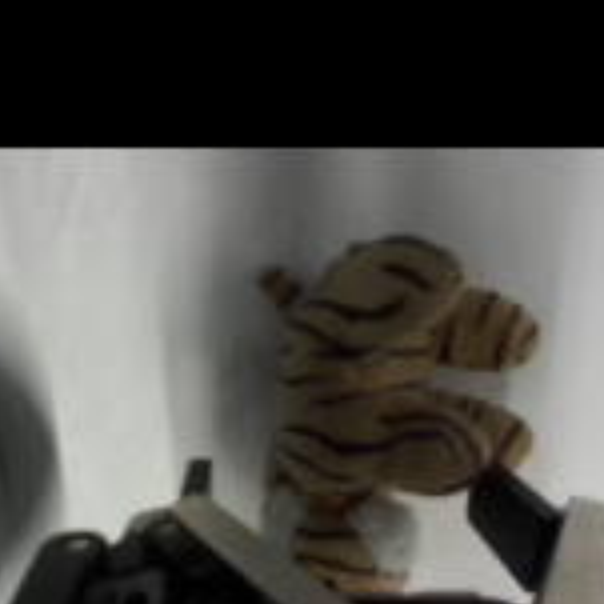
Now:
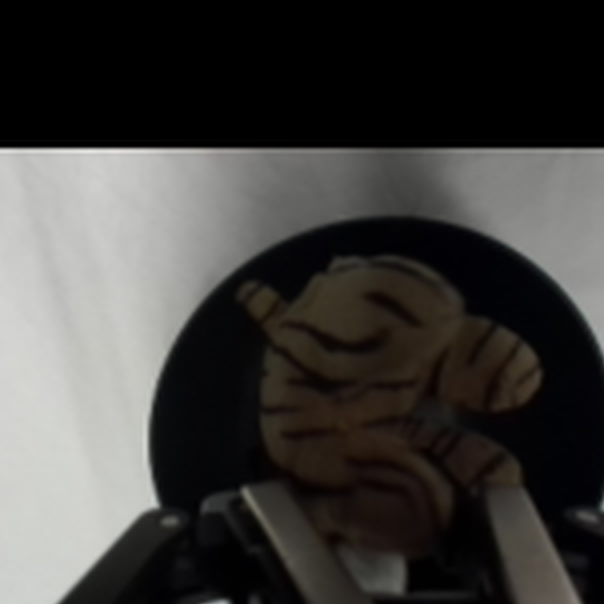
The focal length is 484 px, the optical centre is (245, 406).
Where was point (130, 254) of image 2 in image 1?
out of view
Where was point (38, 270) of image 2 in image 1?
out of view
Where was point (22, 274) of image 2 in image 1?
out of view
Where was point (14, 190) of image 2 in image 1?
out of view
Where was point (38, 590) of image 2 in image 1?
out of view
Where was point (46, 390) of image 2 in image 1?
out of view
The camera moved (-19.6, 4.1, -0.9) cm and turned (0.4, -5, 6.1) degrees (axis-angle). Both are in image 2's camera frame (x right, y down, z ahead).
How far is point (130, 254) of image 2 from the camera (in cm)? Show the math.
In image 1: out of view, so can't triangulate
Depth by eye ~ 23.7 cm
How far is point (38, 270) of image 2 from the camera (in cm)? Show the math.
In image 1: out of view, so can't triangulate
Depth by eye ~ 24.4 cm
